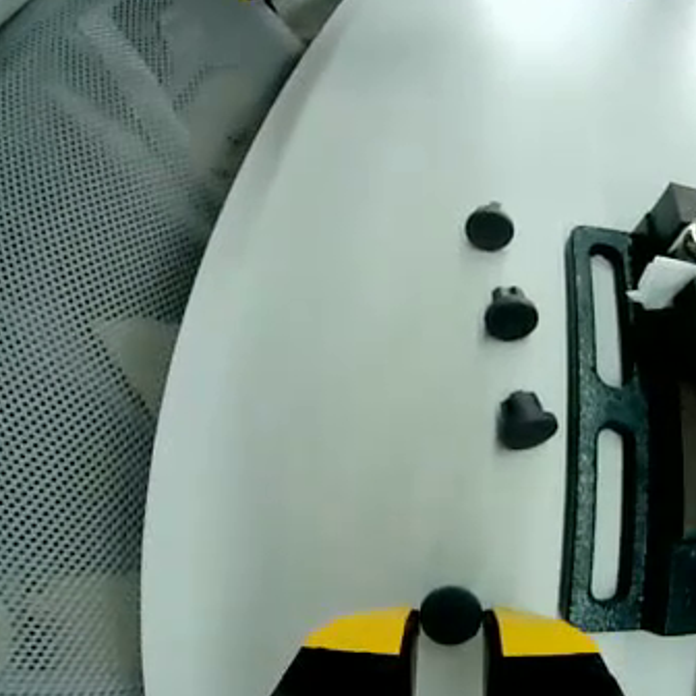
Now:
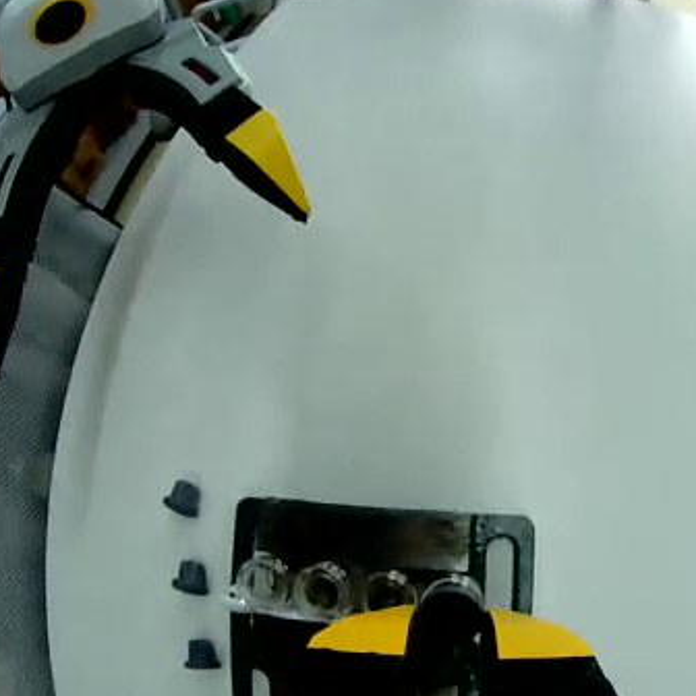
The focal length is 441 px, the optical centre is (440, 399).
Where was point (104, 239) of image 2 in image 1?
[289, 48]
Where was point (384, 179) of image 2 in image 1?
[607, 43]
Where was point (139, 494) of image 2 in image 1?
[401, 235]
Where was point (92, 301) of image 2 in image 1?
[272, 95]
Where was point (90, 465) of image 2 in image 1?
[299, 216]
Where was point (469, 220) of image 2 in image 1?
[688, 85]
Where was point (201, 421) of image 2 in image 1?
[493, 168]
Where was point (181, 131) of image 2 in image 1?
out of view
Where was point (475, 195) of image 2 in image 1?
[684, 72]
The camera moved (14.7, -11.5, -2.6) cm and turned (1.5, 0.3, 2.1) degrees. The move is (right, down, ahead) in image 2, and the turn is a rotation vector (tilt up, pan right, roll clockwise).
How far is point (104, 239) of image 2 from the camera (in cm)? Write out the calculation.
Same point in image 1: (289, 48)
Lens distortion: too large to triangulate
Depth ≈ 25.3 cm
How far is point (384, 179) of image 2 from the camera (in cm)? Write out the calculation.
Same point in image 1: (607, 43)
Lens distortion: too large to triangulate
Depth ≈ 25.9 cm
